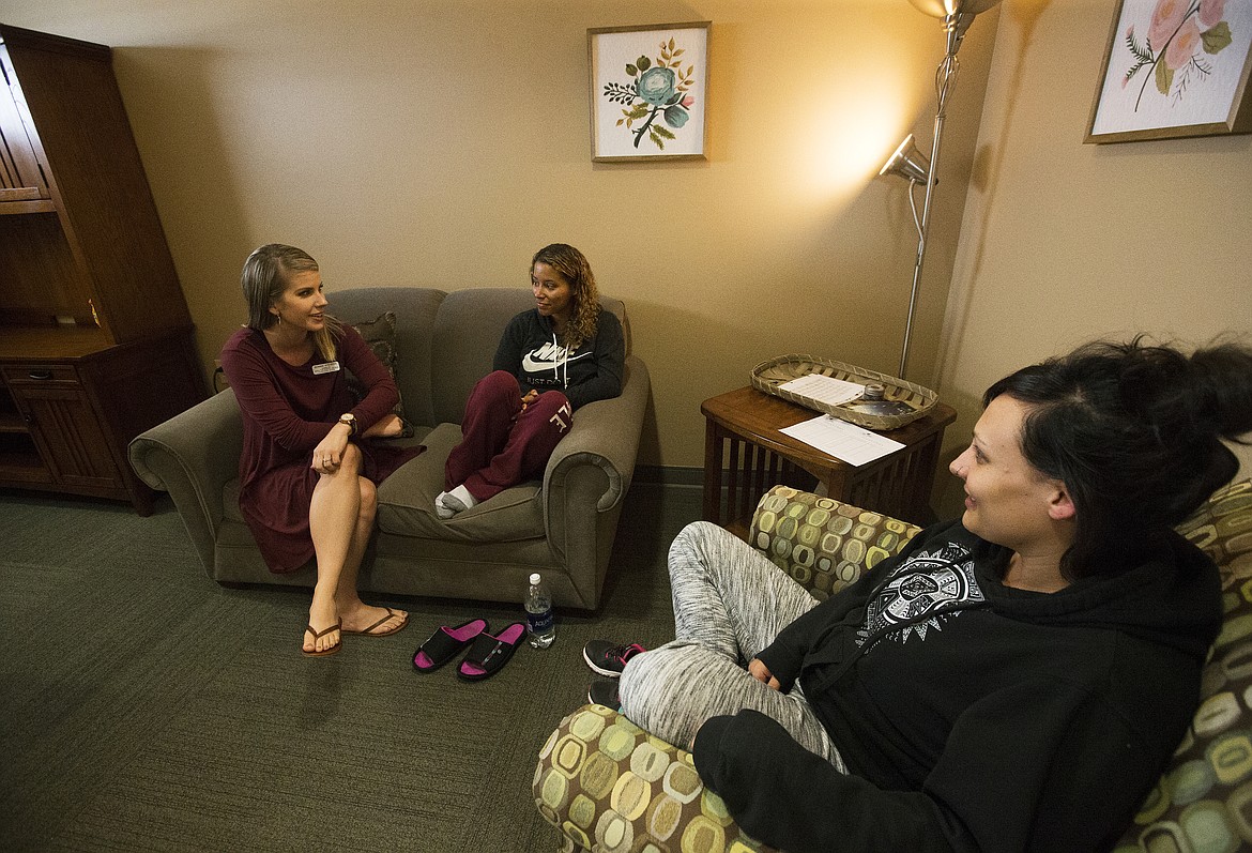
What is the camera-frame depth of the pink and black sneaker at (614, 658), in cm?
163.3
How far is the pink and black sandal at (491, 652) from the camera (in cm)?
169.0
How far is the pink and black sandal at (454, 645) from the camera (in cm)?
172.8
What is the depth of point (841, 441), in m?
1.643
